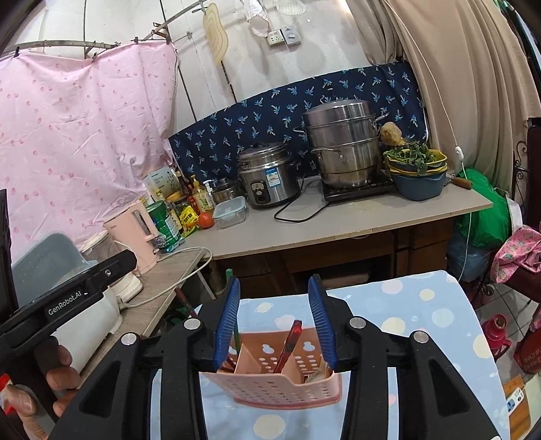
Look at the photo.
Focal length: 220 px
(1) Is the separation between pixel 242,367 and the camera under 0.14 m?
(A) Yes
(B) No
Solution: (B) No
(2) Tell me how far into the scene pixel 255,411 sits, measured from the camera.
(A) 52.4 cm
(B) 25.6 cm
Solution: (B) 25.6 cm
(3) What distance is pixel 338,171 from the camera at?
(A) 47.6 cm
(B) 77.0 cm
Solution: (B) 77.0 cm
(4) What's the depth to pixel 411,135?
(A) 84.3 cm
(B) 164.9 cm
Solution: (A) 84.3 cm
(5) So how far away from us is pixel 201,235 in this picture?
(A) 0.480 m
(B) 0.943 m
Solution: (B) 0.943 m
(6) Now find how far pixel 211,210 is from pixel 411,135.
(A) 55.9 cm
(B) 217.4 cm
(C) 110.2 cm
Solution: (C) 110.2 cm
